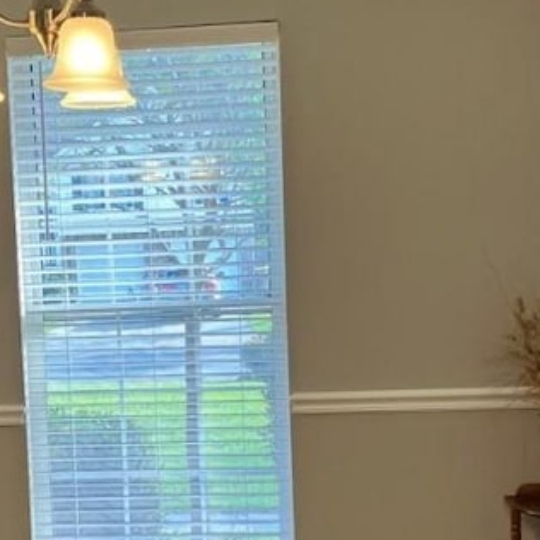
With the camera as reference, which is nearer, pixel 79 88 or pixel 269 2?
pixel 79 88

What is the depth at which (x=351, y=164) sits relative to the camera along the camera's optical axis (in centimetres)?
334

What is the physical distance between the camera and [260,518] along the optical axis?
3.38 m

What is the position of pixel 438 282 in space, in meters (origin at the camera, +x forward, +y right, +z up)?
(3.35, 0.52, -0.04)

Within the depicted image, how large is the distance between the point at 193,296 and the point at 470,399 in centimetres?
93

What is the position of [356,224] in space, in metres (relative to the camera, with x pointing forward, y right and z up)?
(3.34, 0.27, 0.14)

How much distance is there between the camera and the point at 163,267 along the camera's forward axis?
132 inches

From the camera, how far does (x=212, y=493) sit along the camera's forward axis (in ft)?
11.1

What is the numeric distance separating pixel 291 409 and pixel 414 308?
0.50 meters

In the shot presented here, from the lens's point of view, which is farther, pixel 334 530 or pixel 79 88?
pixel 334 530

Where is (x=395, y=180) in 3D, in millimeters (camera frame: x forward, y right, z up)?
(3341, 386, 276)

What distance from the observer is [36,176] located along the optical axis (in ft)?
11.0

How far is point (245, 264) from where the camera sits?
11.0 feet

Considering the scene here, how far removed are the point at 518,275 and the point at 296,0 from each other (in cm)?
109

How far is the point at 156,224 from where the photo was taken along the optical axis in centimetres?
335

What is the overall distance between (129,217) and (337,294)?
2.31ft

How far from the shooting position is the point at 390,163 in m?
3.34

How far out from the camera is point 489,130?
334cm

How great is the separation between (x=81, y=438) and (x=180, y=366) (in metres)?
0.40

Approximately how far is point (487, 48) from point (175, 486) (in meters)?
1.68
